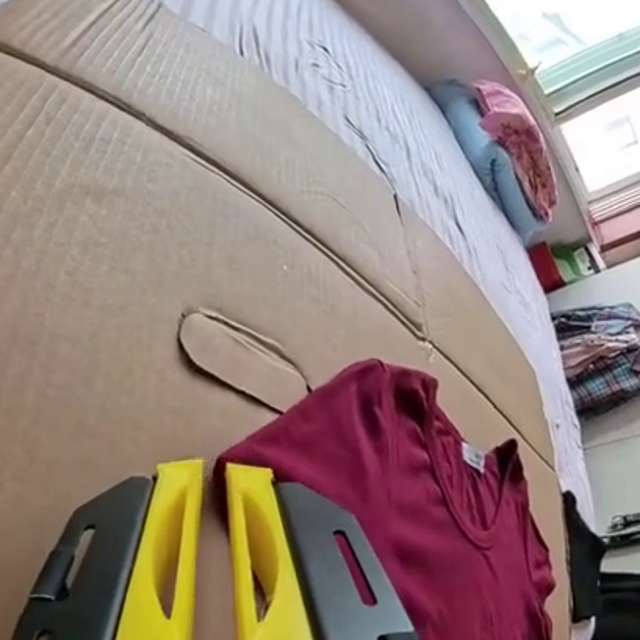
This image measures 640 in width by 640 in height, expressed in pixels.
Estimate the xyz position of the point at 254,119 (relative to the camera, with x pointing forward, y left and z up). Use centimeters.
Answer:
(49.4, 6.1, 23.0)

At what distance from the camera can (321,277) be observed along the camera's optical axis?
44.2 centimetres

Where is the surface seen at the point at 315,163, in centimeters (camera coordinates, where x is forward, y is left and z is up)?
(55.9, -0.1, 19.5)

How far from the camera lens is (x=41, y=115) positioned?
0.264m

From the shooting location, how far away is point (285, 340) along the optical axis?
355mm

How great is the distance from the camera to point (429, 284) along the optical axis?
0.706 meters

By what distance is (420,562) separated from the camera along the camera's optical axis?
37.7 cm

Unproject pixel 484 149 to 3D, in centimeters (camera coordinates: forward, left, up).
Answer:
(197.1, -75.2, 79.1)

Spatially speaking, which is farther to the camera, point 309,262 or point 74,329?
point 309,262

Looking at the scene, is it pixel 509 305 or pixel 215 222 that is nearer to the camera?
pixel 215 222

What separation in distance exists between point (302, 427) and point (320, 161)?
38.4cm

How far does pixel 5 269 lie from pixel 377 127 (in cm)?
100.0

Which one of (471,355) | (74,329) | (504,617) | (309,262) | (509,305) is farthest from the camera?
(509,305)

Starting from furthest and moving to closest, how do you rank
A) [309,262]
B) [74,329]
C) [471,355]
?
[471,355] > [309,262] > [74,329]

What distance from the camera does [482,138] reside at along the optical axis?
77.66 inches

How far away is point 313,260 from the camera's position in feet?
1.459

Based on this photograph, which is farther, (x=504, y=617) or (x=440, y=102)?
(x=440, y=102)

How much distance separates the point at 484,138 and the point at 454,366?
1.684 meters

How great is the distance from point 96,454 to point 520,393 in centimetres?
97.0

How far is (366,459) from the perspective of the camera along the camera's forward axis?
1.165 feet

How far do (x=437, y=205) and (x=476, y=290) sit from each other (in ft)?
0.981

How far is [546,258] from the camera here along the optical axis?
3.134 meters

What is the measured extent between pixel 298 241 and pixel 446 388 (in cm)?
29.8
